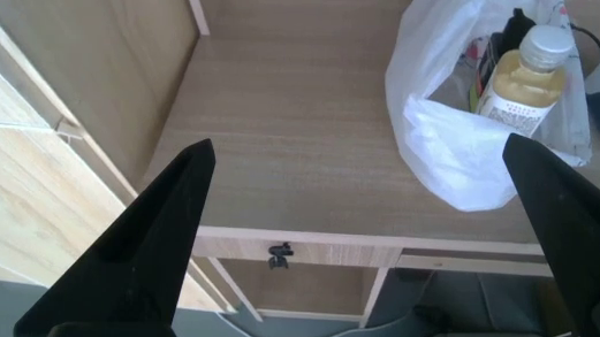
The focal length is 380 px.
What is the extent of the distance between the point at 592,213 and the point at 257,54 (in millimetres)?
534

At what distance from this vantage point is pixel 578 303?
90mm

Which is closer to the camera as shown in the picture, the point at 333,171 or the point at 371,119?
the point at 333,171

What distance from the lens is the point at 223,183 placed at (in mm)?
451

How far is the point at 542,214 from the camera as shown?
4.16 inches

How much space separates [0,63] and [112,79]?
12.3cm

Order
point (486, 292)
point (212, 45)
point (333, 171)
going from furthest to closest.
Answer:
point (486, 292), point (212, 45), point (333, 171)

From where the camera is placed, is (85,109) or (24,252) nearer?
(85,109)

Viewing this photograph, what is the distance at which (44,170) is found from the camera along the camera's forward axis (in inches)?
17.49

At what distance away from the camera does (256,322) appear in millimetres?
1020

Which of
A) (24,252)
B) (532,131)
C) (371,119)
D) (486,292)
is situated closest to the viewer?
(532,131)

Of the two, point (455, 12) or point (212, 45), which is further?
point (212, 45)

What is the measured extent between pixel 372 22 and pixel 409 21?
0.298 ft

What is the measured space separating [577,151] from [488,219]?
125 millimetres

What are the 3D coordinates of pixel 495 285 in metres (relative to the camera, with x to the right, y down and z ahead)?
(0.545, 0.328, 1.037)

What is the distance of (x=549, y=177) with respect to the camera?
0.102 meters

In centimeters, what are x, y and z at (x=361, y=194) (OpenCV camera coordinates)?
(6.9, 3.1, 43.4)

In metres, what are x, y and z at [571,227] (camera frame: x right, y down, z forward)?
(0.069, 0.015, 0.092)

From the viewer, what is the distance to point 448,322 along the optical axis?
99.1cm

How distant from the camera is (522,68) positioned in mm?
335

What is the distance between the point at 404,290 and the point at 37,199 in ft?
2.861

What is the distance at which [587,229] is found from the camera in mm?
87

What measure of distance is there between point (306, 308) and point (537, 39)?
2.605 feet
